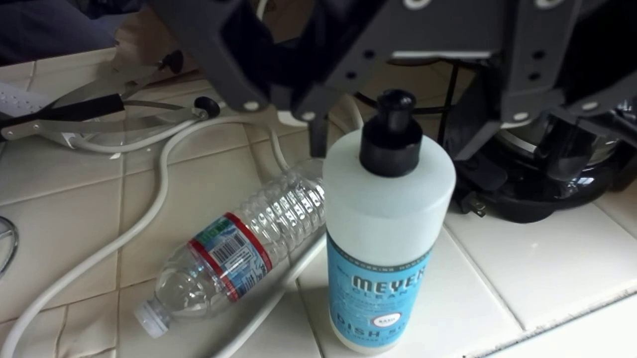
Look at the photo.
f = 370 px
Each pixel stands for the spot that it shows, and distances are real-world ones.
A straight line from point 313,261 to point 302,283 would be 1.8 centimetres long.
